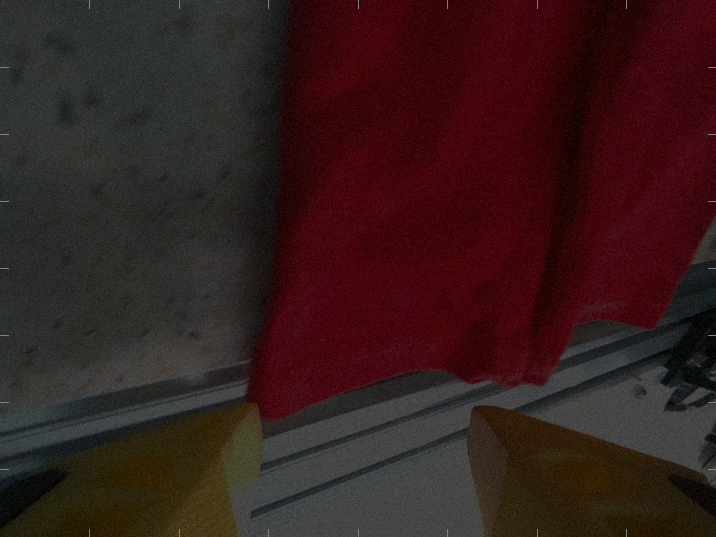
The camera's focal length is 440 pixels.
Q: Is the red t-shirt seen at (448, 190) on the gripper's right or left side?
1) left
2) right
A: 2
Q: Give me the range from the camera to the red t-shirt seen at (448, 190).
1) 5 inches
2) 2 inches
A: 1
